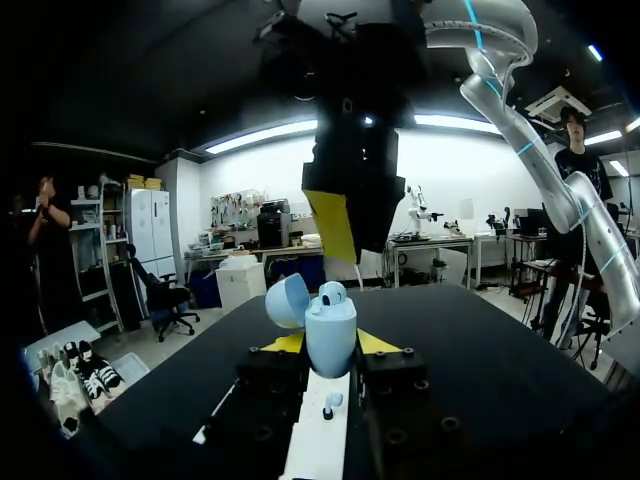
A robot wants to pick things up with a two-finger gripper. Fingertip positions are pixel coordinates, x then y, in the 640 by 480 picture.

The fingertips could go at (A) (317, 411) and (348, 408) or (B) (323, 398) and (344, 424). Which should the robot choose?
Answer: A

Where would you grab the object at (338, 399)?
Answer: [[308, 412], [358, 408]]

